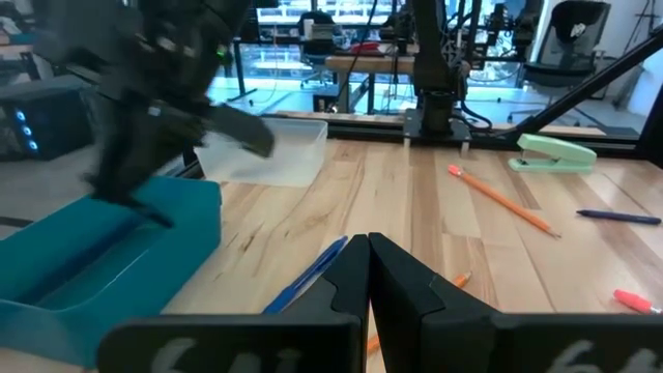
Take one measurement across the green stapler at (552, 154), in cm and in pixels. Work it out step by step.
True size ≈ 5.1 cm
Endpoints: (552, 171), (553, 139)
Size in the image = √((553 - 552)² + (171 - 139)²) = 32 px
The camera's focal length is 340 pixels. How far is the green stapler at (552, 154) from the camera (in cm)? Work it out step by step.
Depth = focal length × true size / size in the image = 340 × 5.1 / 32 = 54.2 cm
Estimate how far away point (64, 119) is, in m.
2.572
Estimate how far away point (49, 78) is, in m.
2.719
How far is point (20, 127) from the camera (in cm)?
238.5
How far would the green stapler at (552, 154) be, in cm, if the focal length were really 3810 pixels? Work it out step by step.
Depth = focal length × true size / size in the image = 3810 × 5.1 / 32 = 607.2 cm
